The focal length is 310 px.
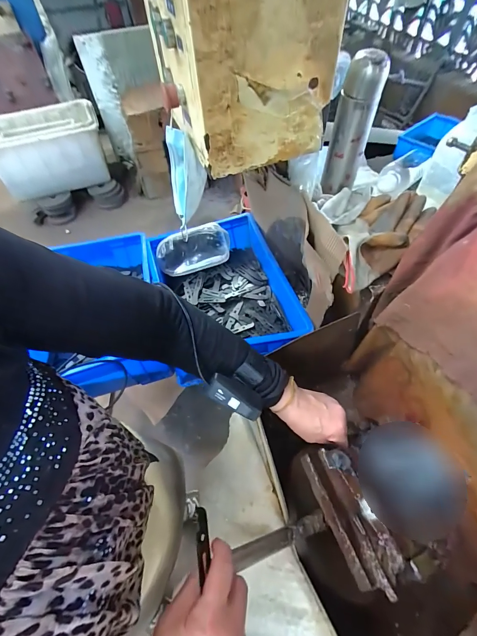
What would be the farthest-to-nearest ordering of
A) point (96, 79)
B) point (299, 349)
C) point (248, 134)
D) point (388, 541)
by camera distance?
point (96, 79) → point (299, 349) → point (248, 134) → point (388, 541)

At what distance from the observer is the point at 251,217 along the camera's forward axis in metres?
0.815

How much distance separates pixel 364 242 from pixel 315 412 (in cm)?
28.5

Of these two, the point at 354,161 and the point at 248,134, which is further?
the point at 354,161

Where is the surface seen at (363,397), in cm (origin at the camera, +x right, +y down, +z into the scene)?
(24.0, 15.3, 58.7)

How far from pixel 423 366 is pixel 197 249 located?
1.966 ft

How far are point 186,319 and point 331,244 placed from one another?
283 mm

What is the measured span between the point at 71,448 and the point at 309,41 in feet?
1.740

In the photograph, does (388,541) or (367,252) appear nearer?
(388,541)

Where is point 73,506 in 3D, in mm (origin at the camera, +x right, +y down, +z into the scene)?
(-111, 127, 207)

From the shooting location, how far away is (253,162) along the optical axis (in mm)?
484

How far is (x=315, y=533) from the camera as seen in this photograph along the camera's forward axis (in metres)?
0.392

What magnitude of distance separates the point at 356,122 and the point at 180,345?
0.493 meters

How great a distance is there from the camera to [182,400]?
1325 mm

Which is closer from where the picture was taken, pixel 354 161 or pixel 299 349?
pixel 299 349

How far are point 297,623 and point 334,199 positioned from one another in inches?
25.02

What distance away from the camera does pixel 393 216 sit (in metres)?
0.539

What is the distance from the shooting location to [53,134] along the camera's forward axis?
1789 mm

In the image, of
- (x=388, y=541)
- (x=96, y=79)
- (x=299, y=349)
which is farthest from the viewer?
(x=96, y=79)

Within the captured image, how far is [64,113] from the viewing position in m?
1.896

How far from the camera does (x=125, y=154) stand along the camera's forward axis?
209.2cm

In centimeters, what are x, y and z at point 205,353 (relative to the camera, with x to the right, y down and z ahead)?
(-4.0, 4.3, 37.6)

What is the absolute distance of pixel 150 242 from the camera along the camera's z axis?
82.3cm
